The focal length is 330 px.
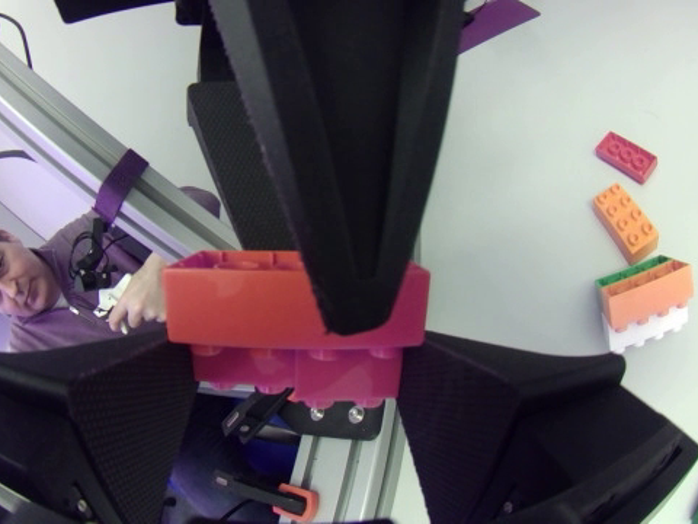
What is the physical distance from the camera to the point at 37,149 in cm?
11.0

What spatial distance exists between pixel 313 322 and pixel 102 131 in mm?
158

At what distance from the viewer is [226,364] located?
0.303 ft

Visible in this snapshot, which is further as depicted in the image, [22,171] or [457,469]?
[22,171]

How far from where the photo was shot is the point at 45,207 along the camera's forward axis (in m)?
1.58

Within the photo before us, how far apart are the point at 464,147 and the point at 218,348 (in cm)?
39.3

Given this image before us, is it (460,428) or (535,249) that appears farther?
(535,249)

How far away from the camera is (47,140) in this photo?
10.7 cm

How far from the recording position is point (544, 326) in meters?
0.22

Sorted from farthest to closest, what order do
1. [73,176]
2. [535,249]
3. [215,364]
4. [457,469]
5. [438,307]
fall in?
[438,307] > [535,249] > [73,176] > [215,364] > [457,469]

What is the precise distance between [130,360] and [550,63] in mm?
549

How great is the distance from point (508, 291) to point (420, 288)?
0.672 feet

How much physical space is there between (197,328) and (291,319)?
0.03 metres

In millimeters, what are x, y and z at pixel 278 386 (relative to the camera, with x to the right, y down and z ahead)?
(-21, 39, 97)

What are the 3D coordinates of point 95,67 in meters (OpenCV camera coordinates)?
(-1.142, -0.905, 0.994)

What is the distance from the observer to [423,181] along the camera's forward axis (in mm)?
46

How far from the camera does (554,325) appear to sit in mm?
211

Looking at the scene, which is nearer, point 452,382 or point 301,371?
point 452,382

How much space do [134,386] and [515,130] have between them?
42.2 cm

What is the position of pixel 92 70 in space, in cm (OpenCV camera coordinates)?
(-115.6, -89.1, 99.3)

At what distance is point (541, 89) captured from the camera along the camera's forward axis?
343mm

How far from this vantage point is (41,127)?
0.339 feet

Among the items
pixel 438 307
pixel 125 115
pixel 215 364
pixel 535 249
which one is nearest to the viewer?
pixel 215 364
